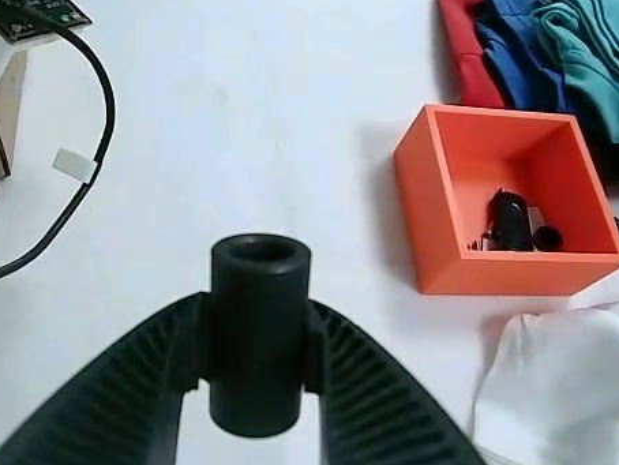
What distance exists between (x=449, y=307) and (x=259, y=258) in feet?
0.831

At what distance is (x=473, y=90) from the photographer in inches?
16.78

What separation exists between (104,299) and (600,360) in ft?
0.861

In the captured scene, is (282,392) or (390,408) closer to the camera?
(390,408)

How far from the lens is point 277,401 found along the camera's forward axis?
0.430 ft

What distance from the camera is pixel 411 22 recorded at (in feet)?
1.546

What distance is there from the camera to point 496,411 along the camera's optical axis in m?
0.340

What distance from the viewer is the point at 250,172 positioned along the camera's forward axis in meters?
0.374

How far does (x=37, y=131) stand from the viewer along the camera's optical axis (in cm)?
35.1

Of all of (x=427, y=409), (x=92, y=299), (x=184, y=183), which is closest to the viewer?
(x=427, y=409)

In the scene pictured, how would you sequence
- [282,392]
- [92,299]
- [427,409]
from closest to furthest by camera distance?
[427,409] → [282,392] → [92,299]

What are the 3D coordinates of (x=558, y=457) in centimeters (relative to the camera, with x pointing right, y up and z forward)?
(13.1, -11.9, 33.4)

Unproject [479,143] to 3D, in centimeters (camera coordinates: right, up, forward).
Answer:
(11.0, 5.7, 40.4)

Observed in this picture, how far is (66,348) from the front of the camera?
11.73 inches

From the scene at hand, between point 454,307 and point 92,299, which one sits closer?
point 92,299

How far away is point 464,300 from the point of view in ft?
1.218

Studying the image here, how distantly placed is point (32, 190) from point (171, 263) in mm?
87

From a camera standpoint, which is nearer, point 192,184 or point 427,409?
point 427,409

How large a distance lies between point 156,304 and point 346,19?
26.2 cm

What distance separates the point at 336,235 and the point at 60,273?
15.6 centimetres

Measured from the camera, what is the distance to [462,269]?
1.118 ft

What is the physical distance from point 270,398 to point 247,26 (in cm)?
35.0

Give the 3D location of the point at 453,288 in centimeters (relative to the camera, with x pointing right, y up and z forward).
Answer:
(8.3, -3.2, 36.2)
